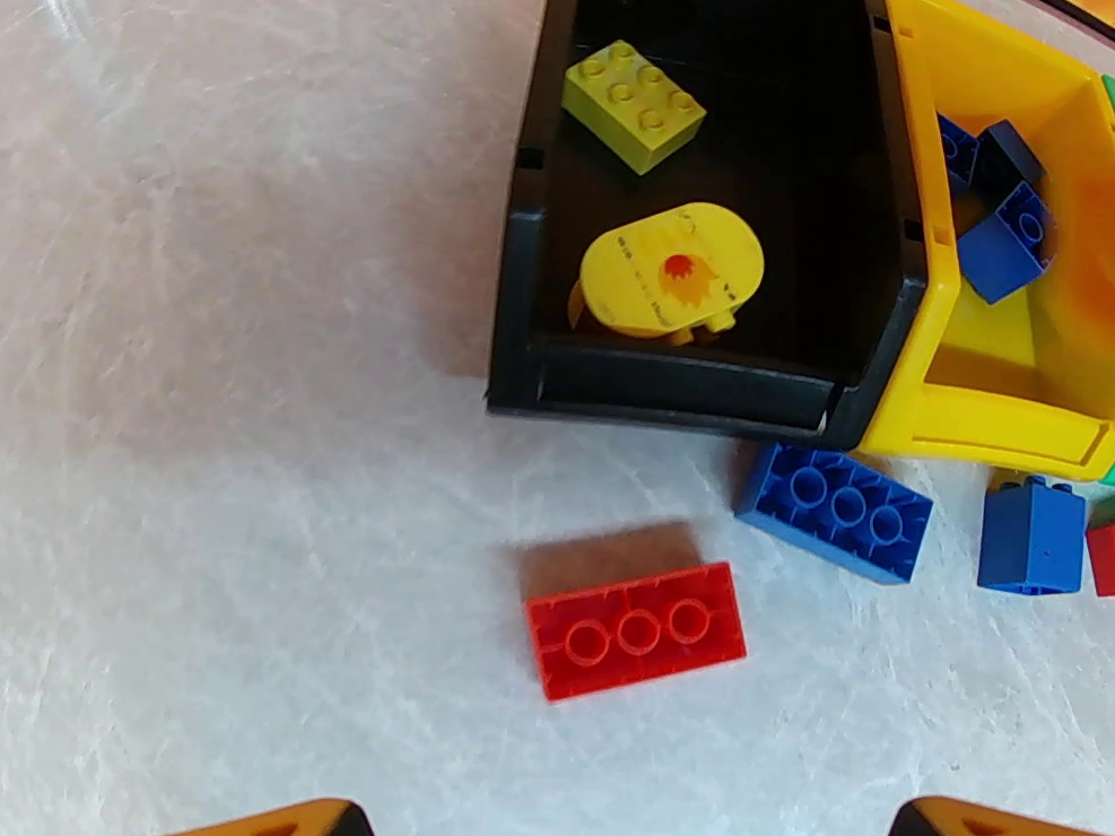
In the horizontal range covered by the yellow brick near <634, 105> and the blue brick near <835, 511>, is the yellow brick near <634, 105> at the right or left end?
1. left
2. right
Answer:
1. left
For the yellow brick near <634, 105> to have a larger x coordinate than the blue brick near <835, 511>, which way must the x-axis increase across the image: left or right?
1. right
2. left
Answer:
2. left
